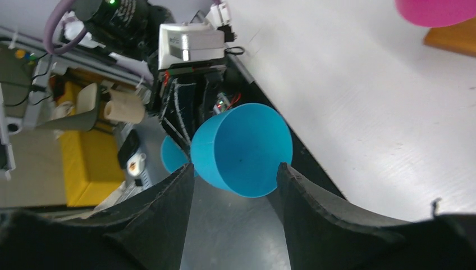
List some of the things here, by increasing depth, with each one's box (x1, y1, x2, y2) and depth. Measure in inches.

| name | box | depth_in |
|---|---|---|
| brown wooden board | [424, 18, 476, 57] | 13.0 |
| white paper roll | [104, 89, 145, 124] | 31.7 |

